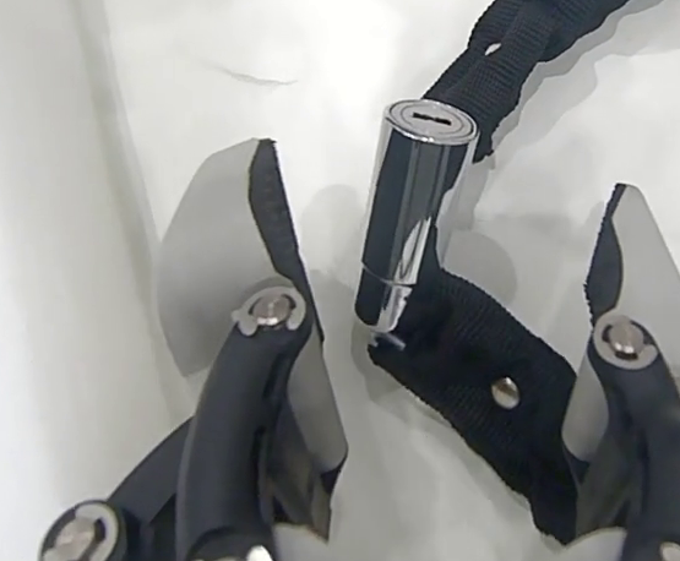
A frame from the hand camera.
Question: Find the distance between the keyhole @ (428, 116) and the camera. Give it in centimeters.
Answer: 11.4 centimetres

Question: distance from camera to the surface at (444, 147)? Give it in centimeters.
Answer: 10.6 centimetres

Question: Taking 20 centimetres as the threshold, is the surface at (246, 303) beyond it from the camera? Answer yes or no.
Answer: no

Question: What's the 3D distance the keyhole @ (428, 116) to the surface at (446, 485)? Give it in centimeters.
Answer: 8.5 centimetres

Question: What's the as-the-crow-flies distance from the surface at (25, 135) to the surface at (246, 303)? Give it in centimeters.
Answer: 8.9 centimetres

